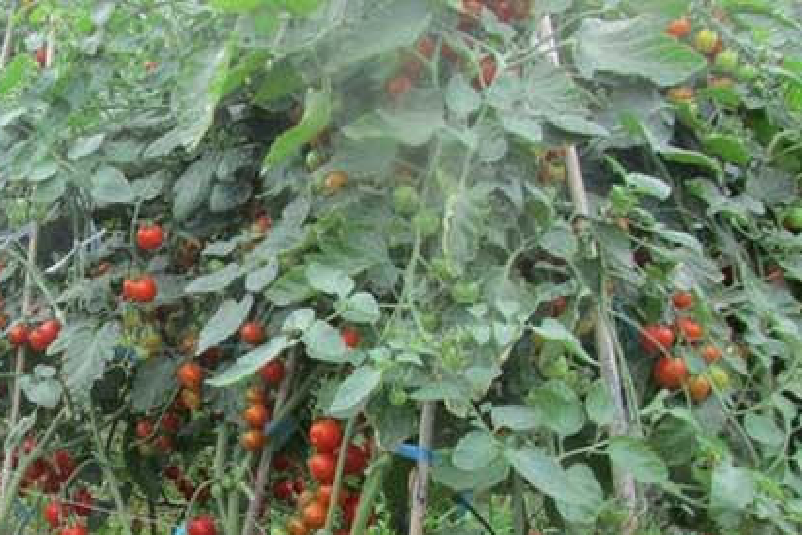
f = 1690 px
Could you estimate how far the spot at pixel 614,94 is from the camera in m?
1.49
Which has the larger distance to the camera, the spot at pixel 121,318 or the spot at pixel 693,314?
spot at pixel 121,318
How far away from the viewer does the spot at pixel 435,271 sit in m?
1.37
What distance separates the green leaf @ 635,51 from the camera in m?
1.35
